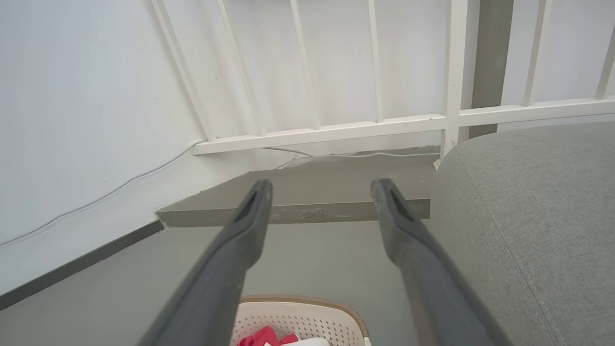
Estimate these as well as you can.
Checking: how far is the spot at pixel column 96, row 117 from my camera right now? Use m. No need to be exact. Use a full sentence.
The spot at pixel column 96, row 117 appears at a camera distance of 0.78 m.

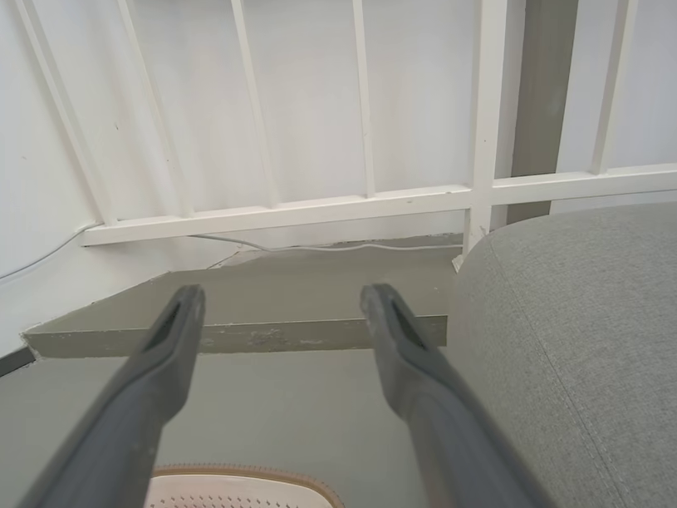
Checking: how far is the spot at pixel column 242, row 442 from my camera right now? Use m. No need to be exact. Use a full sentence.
The spot at pixel column 242, row 442 appears at a camera distance of 0.64 m.

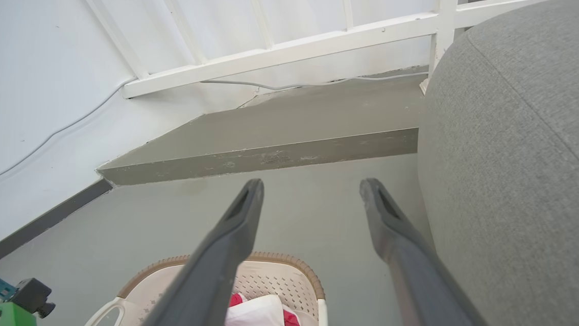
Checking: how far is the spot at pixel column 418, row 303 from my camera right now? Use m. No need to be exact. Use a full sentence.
The spot at pixel column 418, row 303 appears at a camera distance of 0.06 m.

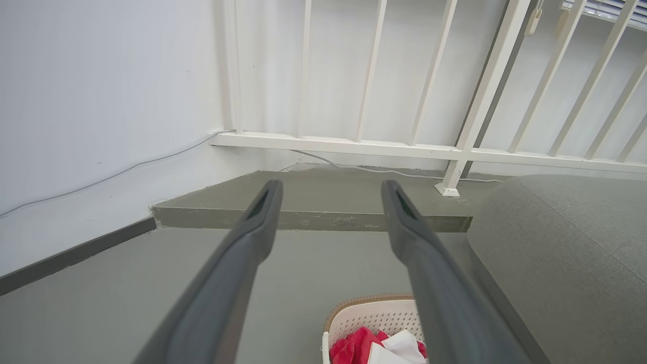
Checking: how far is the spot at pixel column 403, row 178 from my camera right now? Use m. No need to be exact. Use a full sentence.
The spot at pixel column 403, row 178 appears at a camera distance of 1.02 m.

